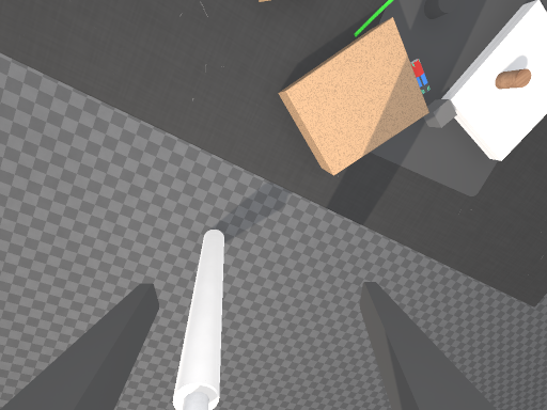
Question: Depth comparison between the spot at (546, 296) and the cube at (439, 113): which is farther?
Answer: The spot at (546, 296) sits farther back.

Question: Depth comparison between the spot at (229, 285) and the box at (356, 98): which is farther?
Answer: The spot at (229, 285) sits farther back.

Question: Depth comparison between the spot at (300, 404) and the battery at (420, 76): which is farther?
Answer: The spot at (300, 404) sits farther back.

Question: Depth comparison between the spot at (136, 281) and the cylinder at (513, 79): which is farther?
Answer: The spot at (136, 281) sits farther back.

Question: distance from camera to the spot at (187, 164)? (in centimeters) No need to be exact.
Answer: Close to 112 cm.

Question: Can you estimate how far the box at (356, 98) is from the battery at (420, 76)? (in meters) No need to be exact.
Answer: I get 0.13 m.

